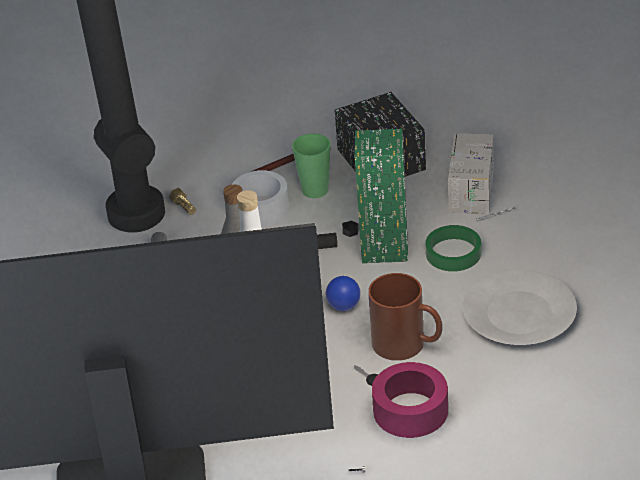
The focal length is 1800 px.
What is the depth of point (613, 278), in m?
2.941
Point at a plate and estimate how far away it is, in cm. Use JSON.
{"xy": [519, 307], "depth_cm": 289.5}
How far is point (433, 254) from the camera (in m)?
2.981
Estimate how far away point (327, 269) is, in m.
3.007
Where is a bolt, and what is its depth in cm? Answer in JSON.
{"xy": [182, 200], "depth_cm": 314.7}
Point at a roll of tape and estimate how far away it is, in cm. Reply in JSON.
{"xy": [453, 261], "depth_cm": 296.7}
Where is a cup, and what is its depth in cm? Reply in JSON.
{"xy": [312, 163], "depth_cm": 310.0}
